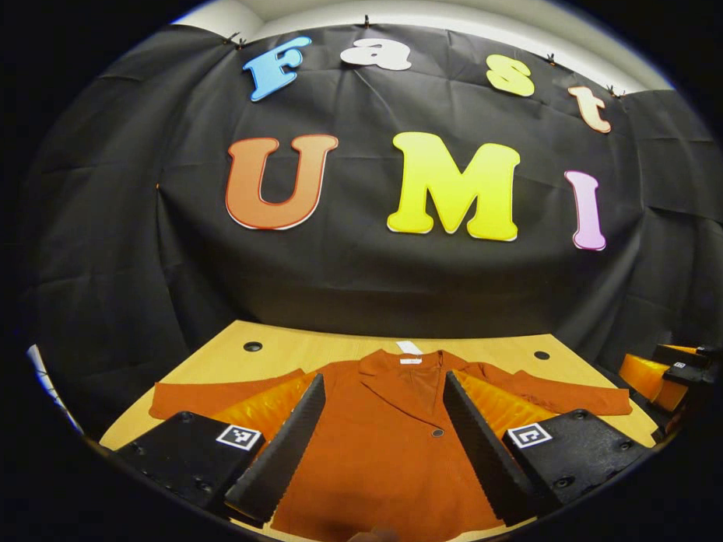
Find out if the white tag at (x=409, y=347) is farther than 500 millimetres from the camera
Yes.
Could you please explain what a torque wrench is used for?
A torque wrench is used to tighten a nut or bolt to a specific torque.
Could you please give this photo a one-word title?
Jacket
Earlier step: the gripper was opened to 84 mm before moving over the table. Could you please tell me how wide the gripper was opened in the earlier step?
The gripper was opened to 84 mm.
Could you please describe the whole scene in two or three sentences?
A wide-angle view shows a rust-orange jacket laid flat on a light wooden table with its sleeves stretched out to both sides. Black and orange gripper fingers with square black-and-white markers reach in from the lower edge. Behind the table, a black cloth backdrop carries large colourful letters reading "Fast UMI".
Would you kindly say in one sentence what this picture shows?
A rust-orange jacket lies spread out on a light wooden table in front of a gripper, with colourful letters on a black backdrop behind it.
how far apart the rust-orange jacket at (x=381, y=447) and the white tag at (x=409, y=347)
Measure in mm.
~388 millimetres
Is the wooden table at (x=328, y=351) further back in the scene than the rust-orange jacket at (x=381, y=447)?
Yes.
